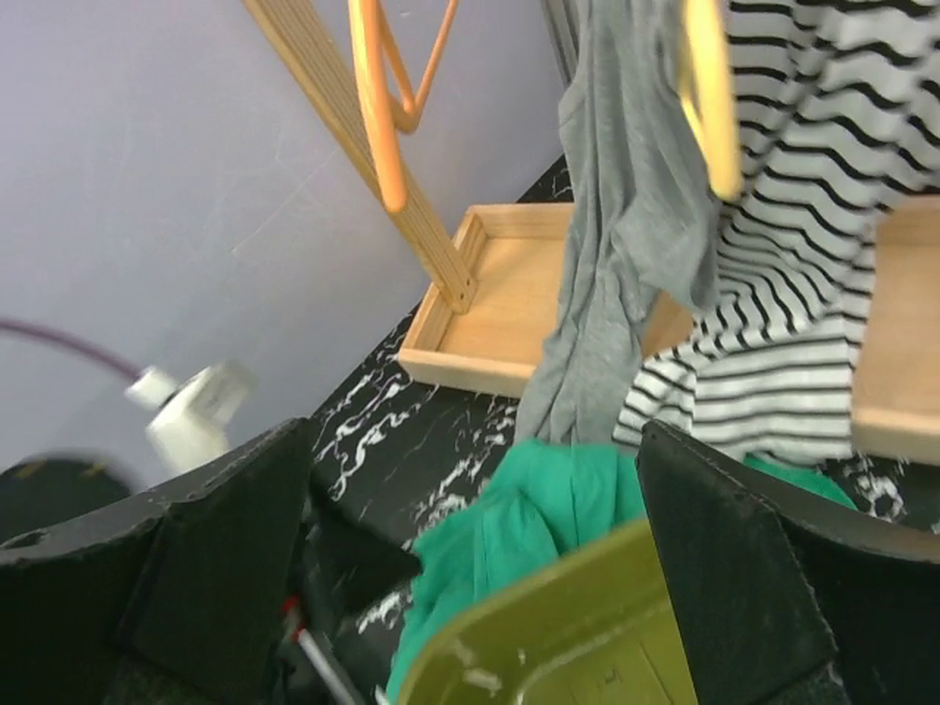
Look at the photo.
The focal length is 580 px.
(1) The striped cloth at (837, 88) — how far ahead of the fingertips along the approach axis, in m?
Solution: About 0.18 metres.
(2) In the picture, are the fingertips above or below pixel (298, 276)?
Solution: The fingertips appear below pixel (298, 276) in the picture.
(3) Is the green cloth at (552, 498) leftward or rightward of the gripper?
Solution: Right, no doubt.
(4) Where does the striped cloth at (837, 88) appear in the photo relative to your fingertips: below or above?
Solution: In the photo, the striped cloth at (837, 88) is above the fingertips.
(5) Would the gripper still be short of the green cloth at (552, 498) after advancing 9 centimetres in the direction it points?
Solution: Yes.
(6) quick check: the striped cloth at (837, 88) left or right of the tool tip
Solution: My answer: right.
